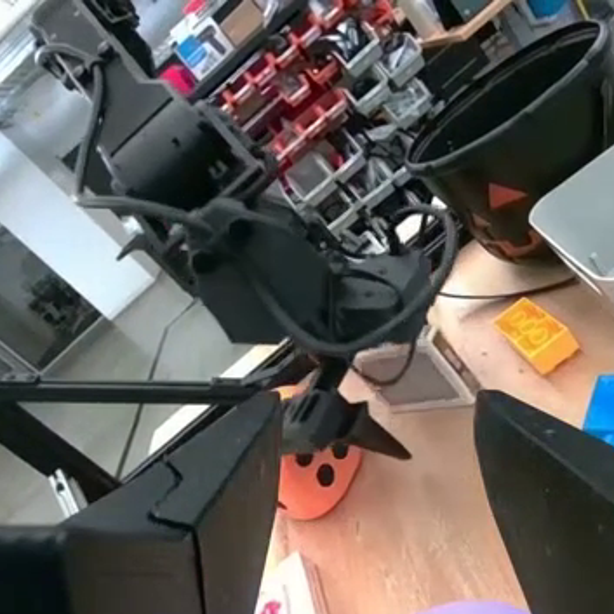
| claw tip to the small yellow-orange block distance | 32.0 cm. |
